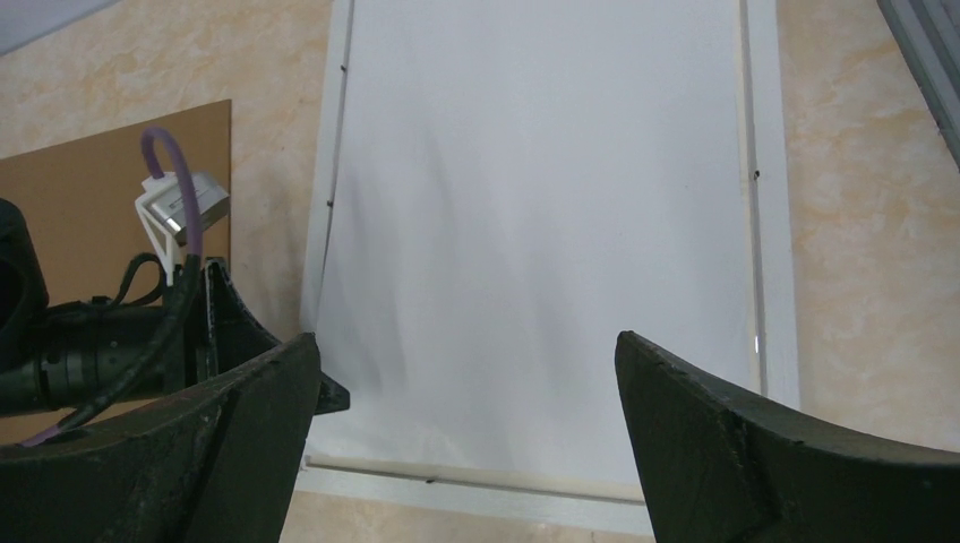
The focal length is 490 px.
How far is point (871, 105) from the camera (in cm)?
32.5
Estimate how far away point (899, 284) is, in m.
0.303
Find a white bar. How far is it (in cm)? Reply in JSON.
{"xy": [584, 514], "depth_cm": 32.2}
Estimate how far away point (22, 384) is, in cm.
26.7
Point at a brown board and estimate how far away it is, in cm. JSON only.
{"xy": [71, 186], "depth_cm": 50.2}
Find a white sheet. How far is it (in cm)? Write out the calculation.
Location: (538, 231)
Edges: (333, 220), (746, 247)
Apparent size = √((746 - 333)² + (247 - 220)²) = 414 px
Actual size ≈ 31.8 cm
Depth = focal length · actual size / apparent size = 490 · 31.8 / 414 = 37.6 cm
